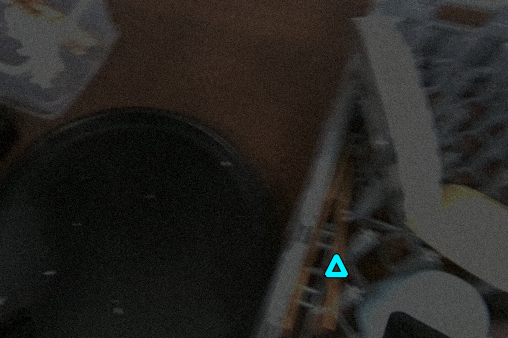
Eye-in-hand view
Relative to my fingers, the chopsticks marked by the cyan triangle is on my right.
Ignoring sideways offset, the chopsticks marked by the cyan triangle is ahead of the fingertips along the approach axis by 25.6 cm.
